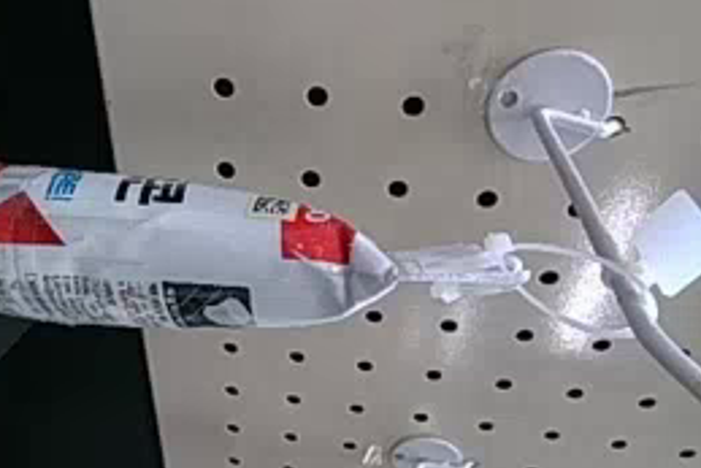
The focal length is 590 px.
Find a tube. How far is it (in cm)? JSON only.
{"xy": [166, 252], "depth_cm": 9.5}
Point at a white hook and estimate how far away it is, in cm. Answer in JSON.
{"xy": [591, 225], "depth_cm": 12.4}
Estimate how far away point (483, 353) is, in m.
0.235
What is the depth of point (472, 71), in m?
0.167
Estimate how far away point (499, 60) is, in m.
0.164
